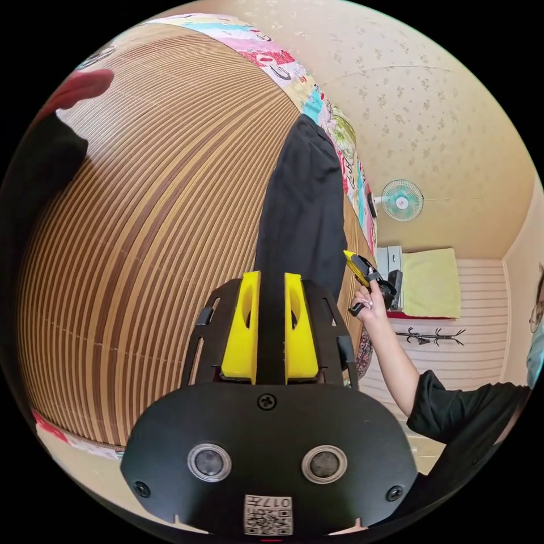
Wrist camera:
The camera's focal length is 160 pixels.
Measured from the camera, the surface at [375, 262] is 118.6 cm away.
